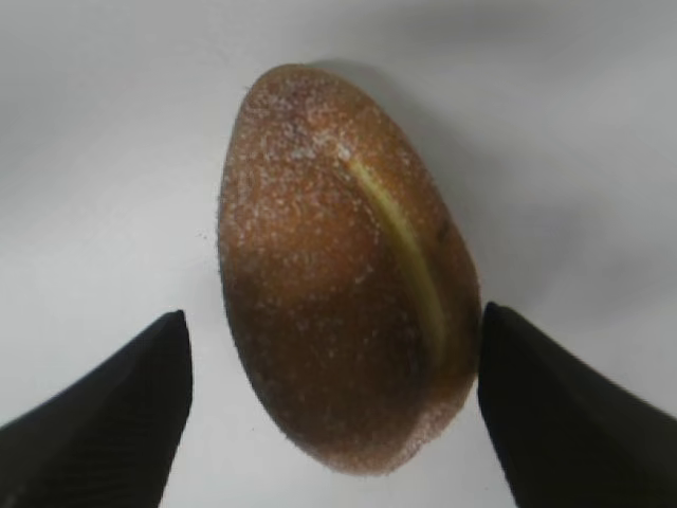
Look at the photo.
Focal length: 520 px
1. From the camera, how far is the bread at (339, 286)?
11.4 cm
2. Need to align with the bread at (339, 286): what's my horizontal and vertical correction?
right: 0.1 cm, up: 1.6 cm
